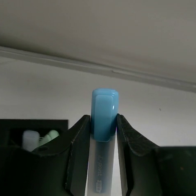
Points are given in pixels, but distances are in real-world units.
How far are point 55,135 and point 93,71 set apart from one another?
0.935 ft

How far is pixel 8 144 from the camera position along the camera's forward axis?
0.771 ft

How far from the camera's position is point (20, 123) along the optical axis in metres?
0.25

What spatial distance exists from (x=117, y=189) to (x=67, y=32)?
15.71 inches

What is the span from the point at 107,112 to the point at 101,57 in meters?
0.39

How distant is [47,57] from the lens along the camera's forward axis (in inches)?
19.36

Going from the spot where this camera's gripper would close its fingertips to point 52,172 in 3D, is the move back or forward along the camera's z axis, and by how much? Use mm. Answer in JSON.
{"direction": "back", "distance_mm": 94}

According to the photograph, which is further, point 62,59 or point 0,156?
point 62,59

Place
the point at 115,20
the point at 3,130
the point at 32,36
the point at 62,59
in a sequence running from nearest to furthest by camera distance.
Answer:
the point at 3,130 → the point at 115,20 → the point at 32,36 → the point at 62,59

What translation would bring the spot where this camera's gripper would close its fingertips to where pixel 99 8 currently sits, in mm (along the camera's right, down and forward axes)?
(-1, -213, 198)

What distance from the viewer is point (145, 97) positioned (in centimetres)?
48.4

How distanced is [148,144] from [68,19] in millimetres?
386

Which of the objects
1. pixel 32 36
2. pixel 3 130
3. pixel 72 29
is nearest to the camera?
pixel 3 130

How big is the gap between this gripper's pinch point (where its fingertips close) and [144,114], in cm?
33.1

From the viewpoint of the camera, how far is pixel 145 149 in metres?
0.07

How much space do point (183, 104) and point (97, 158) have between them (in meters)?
0.45

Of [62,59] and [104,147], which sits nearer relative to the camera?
[104,147]

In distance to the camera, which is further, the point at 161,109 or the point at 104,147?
the point at 161,109

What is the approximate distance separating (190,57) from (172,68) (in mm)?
67

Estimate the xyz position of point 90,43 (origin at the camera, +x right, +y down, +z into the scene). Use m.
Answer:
(-0.019, -0.151, 0.446)

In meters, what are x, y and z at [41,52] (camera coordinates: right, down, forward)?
(-0.174, -0.142, 0.511)

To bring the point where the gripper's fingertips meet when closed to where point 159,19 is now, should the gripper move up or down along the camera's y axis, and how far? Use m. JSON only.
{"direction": "up", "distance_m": 0.195}

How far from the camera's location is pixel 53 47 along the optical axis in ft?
1.58

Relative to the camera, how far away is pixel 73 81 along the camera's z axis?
459mm

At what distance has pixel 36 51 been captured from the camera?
1.677 feet

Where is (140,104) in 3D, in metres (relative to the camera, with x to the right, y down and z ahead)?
(0.127, 0.019, 0.467)

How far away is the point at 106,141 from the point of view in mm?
139
